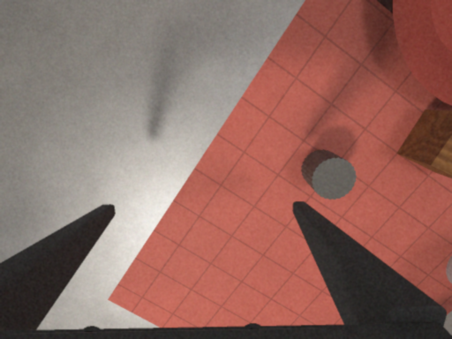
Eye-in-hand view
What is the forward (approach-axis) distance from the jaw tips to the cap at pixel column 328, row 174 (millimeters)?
About 25 mm.
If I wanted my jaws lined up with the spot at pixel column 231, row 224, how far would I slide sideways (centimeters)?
1.7 cm to the right, approximately.
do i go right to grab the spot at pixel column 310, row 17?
Yep.
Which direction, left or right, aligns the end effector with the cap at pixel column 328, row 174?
right
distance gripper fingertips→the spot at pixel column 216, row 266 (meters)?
It measures 0.091 m.
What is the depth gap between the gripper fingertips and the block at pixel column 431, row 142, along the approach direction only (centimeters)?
About 2.7 cm, forward only.
